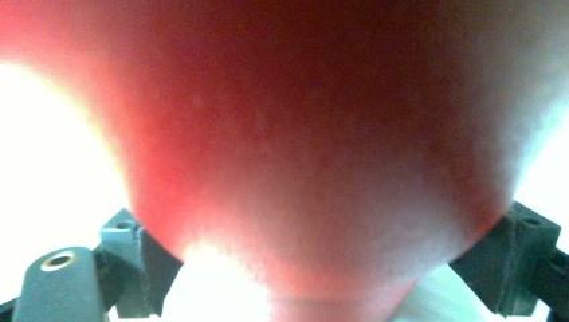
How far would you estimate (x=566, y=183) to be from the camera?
0.567ft
